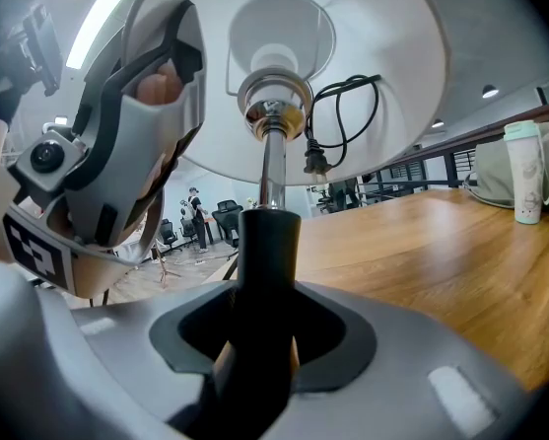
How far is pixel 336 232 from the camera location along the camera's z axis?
0.473 meters

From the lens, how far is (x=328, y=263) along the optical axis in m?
0.297

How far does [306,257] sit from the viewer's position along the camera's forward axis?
0.354 meters

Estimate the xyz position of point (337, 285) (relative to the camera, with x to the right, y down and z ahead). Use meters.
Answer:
(0.100, 0.105, 0.221)

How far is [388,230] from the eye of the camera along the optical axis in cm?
35.2

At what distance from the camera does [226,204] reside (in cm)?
204.0

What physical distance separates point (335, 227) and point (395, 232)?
0.217m

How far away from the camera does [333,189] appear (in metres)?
2.347

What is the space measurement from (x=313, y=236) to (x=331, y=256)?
0.566 feet

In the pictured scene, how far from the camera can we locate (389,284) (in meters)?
0.179

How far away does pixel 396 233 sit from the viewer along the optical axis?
320 mm

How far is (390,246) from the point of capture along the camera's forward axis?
27.6 cm

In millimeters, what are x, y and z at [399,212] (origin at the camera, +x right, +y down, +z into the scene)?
(449, -19, 452)

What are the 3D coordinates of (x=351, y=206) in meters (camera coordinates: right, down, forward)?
(1.270, -0.206, 2.323)
